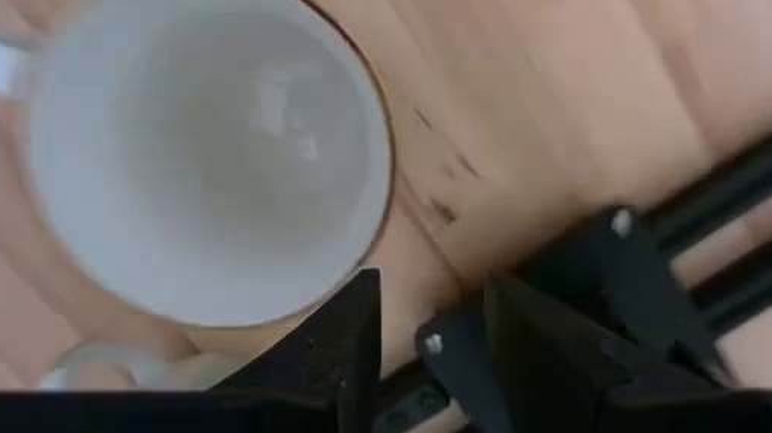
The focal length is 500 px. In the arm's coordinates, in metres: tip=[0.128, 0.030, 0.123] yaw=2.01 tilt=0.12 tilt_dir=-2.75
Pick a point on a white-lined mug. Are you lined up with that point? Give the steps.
White-lined mug: at (207, 135)
Going straight down, the gripper lands at: (412, 171)
Error right in the image ≈ -0.099 m
Error up in the image ≈ 0.018 m
Image right, in the arm's axes = (cos(yaw), sin(yaw)) = (cos(2.01), sin(2.01)) = (-0.425, 0.905)
Image up, in the arm's axes = (-sin(yaw), cos(yaw)) = (-0.905, -0.425)
Move = error right × image right + error up × image up = -0.099 × (-0.425, 0.905) + 0.018 × (-0.905, -0.425) = (0.026, -0.097) m
Target = tip + move = (0.128, 0.030) + (0.026, -0.097) = (0.154, -0.067) m
Length of the move = √(0.026² + (-0.097)²) = 0.100 m
Lined up (within 0.02 m)? 0.100 ≥ 0.02, so no
